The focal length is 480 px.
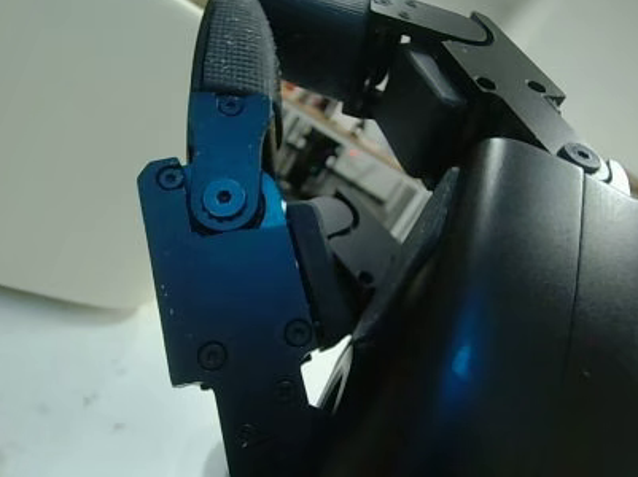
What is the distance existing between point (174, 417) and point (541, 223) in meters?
0.211

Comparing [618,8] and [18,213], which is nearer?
[18,213]

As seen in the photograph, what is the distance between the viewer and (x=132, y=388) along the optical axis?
23.1 cm

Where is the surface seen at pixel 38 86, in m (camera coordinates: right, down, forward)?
(-0.116, -0.063, 0.205)

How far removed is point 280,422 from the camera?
0.250 ft

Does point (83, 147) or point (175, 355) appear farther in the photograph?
point (83, 147)

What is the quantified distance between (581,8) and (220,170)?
3.618m

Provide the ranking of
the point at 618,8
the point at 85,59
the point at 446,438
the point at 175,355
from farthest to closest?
the point at 618,8 > the point at 85,59 > the point at 175,355 > the point at 446,438

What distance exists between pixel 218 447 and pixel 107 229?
0.390 feet

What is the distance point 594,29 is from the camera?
2963 mm

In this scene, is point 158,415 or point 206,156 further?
point 158,415

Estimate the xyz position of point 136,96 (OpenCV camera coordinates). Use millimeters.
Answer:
(-81, -63, 218)

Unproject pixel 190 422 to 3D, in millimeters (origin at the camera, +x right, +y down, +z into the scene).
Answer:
(-62, 89, 231)

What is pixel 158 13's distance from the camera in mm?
206

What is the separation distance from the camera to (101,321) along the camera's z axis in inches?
10.32

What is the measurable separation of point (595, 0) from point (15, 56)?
3.581m

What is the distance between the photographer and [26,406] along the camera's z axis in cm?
19.6

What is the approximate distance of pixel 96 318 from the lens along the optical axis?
262mm

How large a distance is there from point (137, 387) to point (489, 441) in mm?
215

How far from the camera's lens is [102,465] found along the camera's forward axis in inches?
7.49

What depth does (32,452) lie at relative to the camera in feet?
0.591

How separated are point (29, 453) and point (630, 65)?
11.921 feet

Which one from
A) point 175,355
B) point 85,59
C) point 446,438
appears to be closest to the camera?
point 446,438
